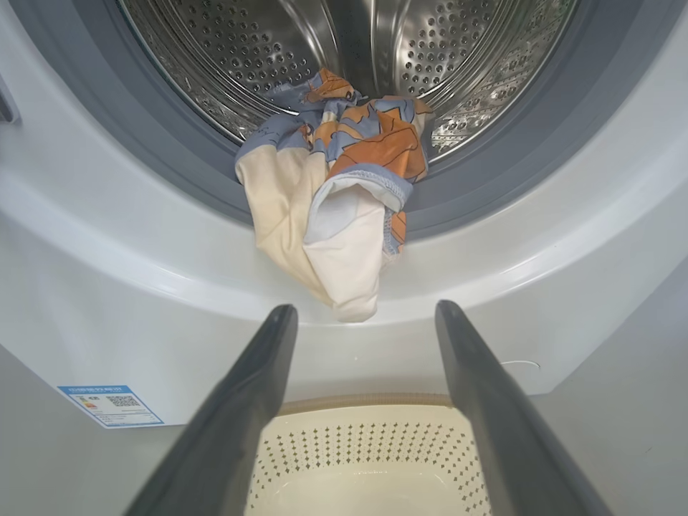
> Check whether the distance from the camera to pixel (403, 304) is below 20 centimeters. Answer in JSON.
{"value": false}
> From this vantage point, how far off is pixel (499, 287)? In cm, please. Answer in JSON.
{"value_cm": 28.3}
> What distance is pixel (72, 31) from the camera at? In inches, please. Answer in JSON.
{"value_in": 6.3}
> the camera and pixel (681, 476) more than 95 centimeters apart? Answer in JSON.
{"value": false}
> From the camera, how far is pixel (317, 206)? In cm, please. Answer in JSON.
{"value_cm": 21.1}
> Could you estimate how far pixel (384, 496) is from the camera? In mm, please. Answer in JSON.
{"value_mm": 401}
